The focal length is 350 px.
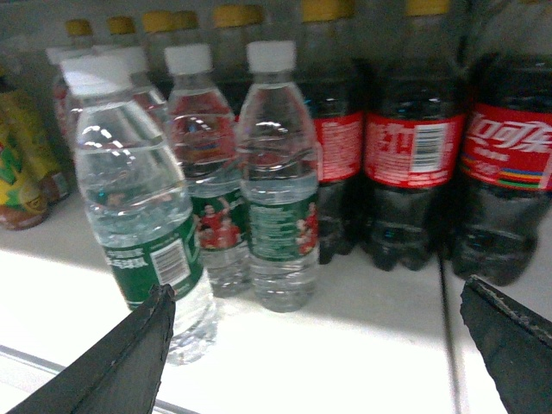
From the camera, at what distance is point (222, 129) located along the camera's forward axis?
265 mm

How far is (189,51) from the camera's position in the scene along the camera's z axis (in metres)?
0.238

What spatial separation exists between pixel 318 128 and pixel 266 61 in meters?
0.080

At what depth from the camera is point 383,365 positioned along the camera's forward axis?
10.43 inches

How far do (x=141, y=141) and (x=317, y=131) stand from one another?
5.76 inches

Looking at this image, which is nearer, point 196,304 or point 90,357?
point 90,357

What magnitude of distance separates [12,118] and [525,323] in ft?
1.881

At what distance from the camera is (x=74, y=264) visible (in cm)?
39.8

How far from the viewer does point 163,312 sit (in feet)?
0.299

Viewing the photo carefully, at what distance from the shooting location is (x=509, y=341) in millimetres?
81

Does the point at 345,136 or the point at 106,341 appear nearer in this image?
the point at 106,341

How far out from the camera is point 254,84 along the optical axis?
0.794 ft

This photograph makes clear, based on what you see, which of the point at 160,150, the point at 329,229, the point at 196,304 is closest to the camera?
the point at 160,150

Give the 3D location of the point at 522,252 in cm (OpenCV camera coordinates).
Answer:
(20.5, 3.3, 29.5)

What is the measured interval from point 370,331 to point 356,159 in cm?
15.2

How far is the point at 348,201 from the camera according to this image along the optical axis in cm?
33.4

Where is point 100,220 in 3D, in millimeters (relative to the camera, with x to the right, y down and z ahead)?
(-105, 4, 198)

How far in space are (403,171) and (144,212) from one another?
20.2 centimetres

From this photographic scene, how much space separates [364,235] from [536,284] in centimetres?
16.0

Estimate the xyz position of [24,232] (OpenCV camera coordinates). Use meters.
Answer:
(-0.348, 0.025, 0.460)

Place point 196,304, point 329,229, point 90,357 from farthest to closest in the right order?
1. point 329,229
2. point 196,304
3. point 90,357

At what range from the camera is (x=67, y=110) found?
1.267ft

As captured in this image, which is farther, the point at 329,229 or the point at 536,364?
the point at 329,229
